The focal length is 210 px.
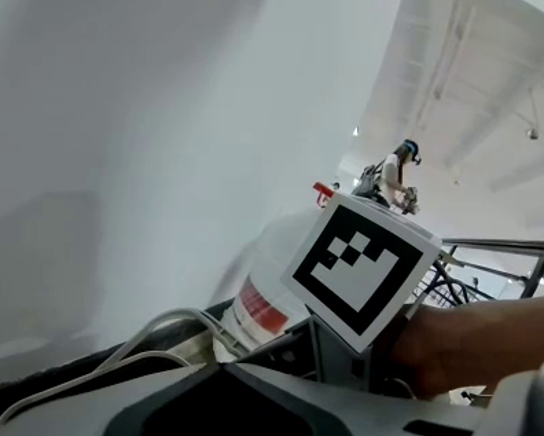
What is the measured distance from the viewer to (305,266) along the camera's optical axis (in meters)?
0.124

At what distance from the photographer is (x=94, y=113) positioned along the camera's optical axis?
0.140m

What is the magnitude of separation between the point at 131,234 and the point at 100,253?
46 millimetres

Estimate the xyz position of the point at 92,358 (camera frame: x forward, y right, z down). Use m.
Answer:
(0.208, -0.291, 0.226)

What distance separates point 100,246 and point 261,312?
333 millimetres

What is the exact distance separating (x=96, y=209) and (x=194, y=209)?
0.154m

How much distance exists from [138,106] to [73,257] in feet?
0.587

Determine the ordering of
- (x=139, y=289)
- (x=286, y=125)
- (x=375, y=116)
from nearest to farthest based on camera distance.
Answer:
(x=139, y=289), (x=286, y=125), (x=375, y=116)

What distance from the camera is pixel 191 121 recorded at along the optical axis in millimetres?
244

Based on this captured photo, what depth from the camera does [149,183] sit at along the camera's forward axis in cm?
22.3

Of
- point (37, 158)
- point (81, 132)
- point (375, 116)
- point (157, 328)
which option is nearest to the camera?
point (37, 158)

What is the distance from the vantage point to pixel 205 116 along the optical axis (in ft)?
0.851

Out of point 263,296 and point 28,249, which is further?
point 263,296

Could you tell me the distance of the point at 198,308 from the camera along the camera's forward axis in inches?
18.26

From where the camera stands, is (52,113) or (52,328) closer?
(52,113)

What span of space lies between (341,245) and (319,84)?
522mm

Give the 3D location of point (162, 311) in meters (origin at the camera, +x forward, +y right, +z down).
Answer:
(0.343, -0.213, 0.183)

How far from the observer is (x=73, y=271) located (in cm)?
16.2

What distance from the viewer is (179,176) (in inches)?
10.30

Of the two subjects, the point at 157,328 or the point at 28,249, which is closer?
the point at 28,249

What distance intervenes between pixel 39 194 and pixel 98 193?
0.197 feet

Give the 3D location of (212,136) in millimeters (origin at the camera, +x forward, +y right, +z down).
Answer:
(285, -79, -117)

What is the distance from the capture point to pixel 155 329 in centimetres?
34.1
